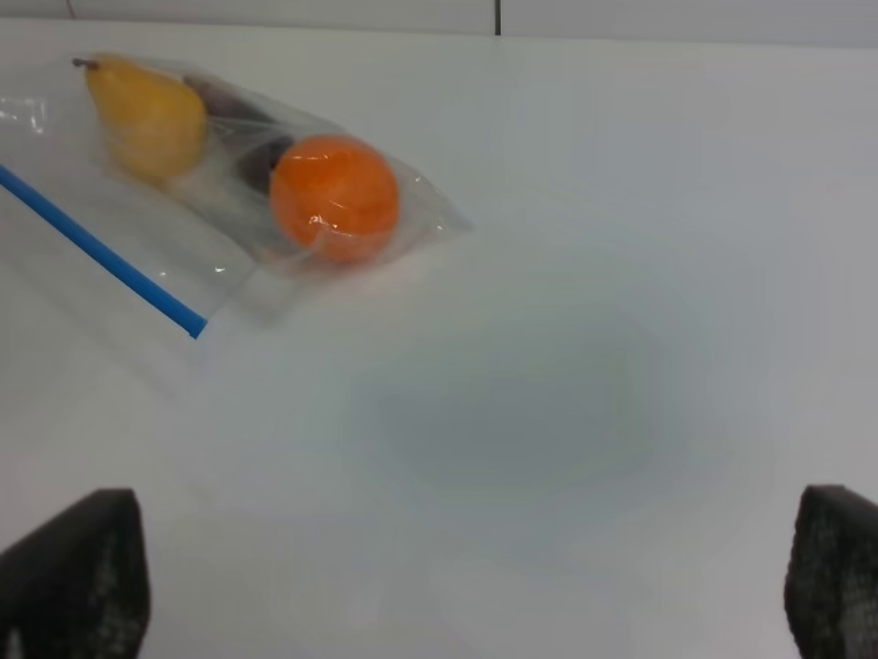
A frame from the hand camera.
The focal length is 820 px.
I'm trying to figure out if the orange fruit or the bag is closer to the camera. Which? the orange fruit
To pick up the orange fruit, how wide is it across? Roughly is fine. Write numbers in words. eight centimetres
